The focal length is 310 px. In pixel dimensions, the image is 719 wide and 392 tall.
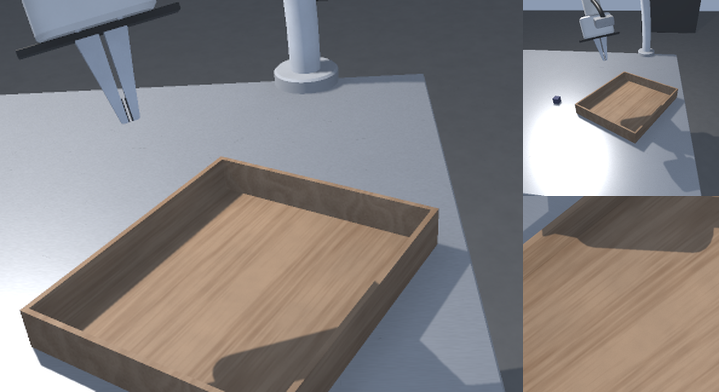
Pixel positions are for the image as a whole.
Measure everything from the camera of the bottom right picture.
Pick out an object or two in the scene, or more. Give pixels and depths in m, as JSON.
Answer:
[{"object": "tray", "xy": [652, 325], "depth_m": 0.294}]

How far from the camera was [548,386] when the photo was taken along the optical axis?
0.32 meters

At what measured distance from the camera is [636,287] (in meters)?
0.30

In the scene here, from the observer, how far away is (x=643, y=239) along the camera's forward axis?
308 mm

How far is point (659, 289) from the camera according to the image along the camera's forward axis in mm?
297

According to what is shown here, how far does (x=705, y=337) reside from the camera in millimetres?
277

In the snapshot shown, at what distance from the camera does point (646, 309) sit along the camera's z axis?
29.8 centimetres

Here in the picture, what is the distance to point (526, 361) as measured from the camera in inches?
13.01
